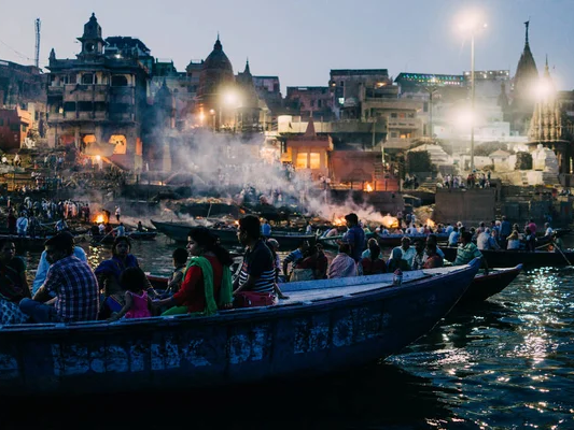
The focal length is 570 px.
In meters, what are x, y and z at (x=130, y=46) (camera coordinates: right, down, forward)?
(-20.92, -22.59, 77.24)

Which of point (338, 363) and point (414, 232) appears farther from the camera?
point (414, 232)

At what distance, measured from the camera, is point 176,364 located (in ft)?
22.7

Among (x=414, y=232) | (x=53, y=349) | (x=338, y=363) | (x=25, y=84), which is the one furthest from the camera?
(x=25, y=84)

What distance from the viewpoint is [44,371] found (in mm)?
6662

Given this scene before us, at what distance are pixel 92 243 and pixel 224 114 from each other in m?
40.5

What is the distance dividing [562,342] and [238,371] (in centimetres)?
689

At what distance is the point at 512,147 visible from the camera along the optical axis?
68.2 meters

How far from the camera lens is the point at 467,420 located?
23.2 ft

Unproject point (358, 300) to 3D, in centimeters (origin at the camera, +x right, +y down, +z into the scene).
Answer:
(96, 116, 775)

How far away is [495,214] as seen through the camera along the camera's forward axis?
44.2 m

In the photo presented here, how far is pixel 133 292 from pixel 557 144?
63.7 m

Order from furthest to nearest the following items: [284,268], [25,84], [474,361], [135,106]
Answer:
[25,84], [135,106], [284,268], [474,361]

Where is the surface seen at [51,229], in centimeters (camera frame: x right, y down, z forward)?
(-1342, 83, 3290)

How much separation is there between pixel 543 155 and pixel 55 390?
58938mm

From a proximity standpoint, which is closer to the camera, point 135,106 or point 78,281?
point 78,281

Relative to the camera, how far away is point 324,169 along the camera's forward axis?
2213 inches

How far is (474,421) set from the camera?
23.0 ft

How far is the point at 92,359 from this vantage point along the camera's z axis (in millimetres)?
6695

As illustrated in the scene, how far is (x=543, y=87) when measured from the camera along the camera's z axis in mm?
66295

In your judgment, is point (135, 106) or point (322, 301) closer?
point (322, 301)

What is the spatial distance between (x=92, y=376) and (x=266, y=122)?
6647 centimetres

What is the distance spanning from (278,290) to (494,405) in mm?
3303
